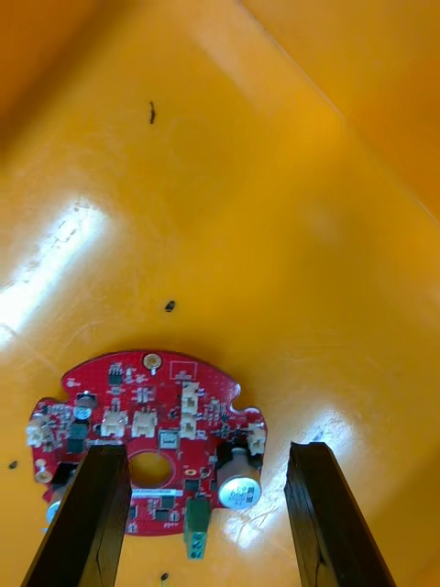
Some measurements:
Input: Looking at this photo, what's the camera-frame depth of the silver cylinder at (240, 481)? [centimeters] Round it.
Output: Depth: 13 centimeters.
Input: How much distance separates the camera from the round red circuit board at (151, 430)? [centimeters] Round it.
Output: Somewhere near 13 centimeters.
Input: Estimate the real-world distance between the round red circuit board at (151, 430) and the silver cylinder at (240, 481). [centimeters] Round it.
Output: About 4 centimeters, straight-line.
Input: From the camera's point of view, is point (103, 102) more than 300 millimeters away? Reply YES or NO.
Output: NO
